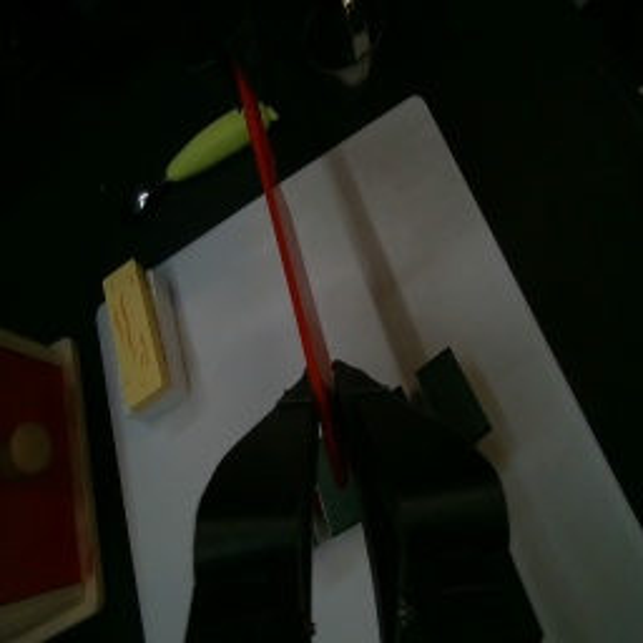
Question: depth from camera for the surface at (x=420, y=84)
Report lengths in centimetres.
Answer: 30.3

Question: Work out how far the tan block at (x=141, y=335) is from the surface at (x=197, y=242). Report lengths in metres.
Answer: 0.075

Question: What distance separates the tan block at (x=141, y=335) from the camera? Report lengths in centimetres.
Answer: 27.7

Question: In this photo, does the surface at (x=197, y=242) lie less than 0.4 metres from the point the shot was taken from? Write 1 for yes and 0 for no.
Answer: 1

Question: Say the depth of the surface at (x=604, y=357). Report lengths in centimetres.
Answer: 23.5

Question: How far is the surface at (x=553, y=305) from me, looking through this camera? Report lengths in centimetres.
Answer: 24.8

